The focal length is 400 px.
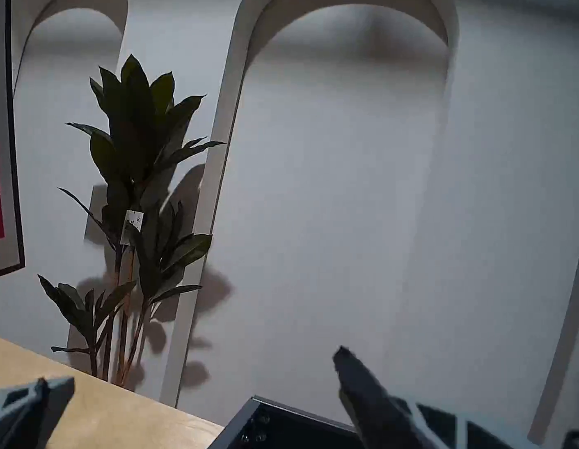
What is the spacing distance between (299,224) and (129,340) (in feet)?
2.718

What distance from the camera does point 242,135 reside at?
5.574 ft

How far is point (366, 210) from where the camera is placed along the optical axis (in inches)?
62.34

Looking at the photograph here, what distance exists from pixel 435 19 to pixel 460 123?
0.515 metres

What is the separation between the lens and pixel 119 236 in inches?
52.91

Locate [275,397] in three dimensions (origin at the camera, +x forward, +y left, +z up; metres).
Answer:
(1.583, 0.037, -0.702)

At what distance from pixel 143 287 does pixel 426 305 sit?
3.228 feet

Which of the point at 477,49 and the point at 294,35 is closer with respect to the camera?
the point at 477,49

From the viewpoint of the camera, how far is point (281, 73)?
169.0 cm

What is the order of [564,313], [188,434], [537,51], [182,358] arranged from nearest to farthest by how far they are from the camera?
[188,434] → [564,313] → [537,51] → [182,358]

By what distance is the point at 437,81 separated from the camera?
157.8cm

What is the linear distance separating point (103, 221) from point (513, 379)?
153.4cm

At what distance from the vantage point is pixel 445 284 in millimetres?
1334

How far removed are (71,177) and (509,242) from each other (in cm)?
183.3

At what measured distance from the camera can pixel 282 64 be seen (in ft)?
5.549

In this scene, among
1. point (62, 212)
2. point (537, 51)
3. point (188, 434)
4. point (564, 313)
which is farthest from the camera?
point (62, 212)

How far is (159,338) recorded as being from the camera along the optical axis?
1.485 m

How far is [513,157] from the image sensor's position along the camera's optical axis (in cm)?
133.3

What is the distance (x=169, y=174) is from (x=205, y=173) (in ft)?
0.466

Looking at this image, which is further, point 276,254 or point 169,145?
point 276,254

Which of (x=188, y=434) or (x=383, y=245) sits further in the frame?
(x=383, y=245)

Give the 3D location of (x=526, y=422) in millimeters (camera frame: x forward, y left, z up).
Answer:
(1246, -786, -617)

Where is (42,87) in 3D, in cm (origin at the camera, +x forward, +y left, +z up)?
(189.3, 125.3, 74.7)
